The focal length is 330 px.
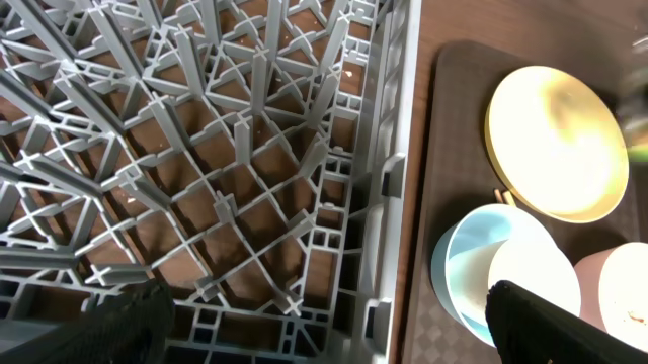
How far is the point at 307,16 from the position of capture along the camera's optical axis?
0.348 metres

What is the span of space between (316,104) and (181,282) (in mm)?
181

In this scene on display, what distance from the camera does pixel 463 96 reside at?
0.372 m

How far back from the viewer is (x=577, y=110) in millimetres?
393

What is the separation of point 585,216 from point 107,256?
1.504 ft

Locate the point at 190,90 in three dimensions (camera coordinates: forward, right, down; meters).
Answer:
(0.290, -0.120, -0.081)

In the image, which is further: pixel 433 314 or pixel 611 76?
pixel 611 76

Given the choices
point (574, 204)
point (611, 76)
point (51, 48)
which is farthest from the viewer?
point (611, 76)

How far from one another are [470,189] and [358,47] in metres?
0.190

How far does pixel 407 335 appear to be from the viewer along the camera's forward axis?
0.289 metres

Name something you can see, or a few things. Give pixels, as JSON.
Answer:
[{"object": "white cup", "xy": [535, 286]}]

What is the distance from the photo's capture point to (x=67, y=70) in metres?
0.273

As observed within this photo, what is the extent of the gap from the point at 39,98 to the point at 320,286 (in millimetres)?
267

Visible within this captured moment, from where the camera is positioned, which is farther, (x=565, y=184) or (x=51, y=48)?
(x=565, y=184)

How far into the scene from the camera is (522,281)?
9.03 inches

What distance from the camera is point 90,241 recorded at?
0.829 feet

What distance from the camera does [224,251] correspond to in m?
0.274

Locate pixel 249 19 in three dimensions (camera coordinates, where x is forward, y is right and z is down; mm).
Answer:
(315, -74, -157)
